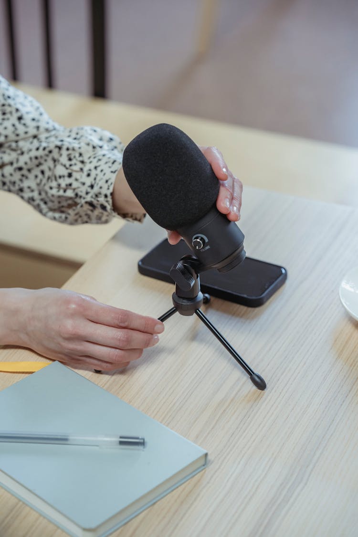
The microphone at [182, 194]: how wide? A rough figure will do.
0.07 m.
If I'm looking through this camera, how far away is the tripod leg at [232, 351]? A rough figure will do.
0.97 m.
Give me the longest visible dimension of the black smartphone at [216, 283]. A rough figure will do.
0.15 m.
Length of the microphone at [182, 194] (longest side)? A rough figure will do.
0.14 m.
